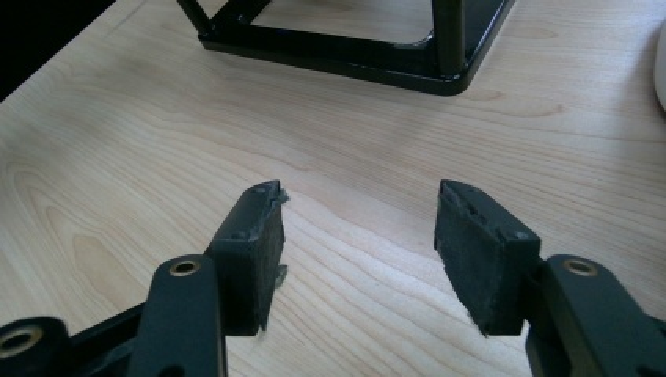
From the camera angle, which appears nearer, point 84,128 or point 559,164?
point 559,164

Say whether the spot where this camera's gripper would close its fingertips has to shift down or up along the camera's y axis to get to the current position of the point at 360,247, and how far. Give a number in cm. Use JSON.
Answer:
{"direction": "down", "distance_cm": 2.6}

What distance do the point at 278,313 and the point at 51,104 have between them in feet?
1.32

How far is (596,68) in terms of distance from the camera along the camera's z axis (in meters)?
0.20

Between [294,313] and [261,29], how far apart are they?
251 millimetres

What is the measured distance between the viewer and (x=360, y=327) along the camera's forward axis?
16.5 cm

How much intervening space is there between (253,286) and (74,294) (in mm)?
235

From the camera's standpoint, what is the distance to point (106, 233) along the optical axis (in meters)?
0.26

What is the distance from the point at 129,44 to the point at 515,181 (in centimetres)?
44.3

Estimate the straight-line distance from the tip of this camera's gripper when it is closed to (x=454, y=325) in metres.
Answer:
0.08

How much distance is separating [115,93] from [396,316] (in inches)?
14.27

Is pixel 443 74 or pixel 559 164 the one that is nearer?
pixel 559 164

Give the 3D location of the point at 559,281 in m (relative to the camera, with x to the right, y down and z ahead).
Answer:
(0.042, 0.017, 0.062)

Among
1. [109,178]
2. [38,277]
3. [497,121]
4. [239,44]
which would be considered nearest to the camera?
[497,121]

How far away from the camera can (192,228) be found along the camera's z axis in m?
0.23

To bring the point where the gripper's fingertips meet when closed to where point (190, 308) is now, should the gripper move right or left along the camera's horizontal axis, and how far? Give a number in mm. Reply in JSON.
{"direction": "left", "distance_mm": 33}

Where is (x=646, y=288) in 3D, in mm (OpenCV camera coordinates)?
(128, 41, 138)

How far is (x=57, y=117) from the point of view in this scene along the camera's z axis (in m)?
0.37

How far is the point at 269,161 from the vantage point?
23.9 cm

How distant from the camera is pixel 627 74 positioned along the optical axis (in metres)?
0.19

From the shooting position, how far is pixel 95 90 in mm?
376

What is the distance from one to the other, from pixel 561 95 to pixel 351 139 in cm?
12.5

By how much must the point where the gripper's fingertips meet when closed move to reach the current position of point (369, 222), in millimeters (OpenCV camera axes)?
(12, 13, 79)

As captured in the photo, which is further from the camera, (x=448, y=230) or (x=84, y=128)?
(x=84, y=128)

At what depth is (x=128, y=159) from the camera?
29.3 centimetres

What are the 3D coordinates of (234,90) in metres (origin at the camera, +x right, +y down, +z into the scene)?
(-0.084, -0.084, 0.294)

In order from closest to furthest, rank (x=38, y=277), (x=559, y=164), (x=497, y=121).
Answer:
1. (x=559, y=164)
2. (x=497, y=121)
3. (x=38, y=277)
